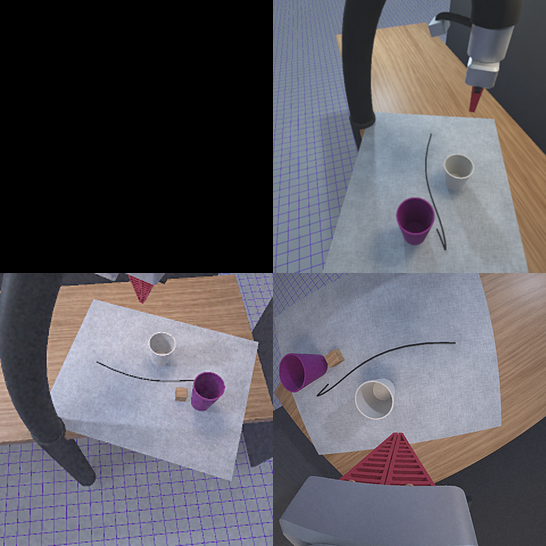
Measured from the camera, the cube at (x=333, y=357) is three hundred thirty-four millimetres away.
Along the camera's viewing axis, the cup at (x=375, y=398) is three hundred eighty-one millimetres out.
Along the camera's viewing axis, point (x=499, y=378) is three hundred forty-nine millimetres out.
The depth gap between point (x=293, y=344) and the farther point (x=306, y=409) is sixty-six millimetres.
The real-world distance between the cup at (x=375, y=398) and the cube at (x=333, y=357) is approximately one hundred thirty-three millimetres.
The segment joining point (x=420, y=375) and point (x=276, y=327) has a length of four hundred thirty-six millimetres.
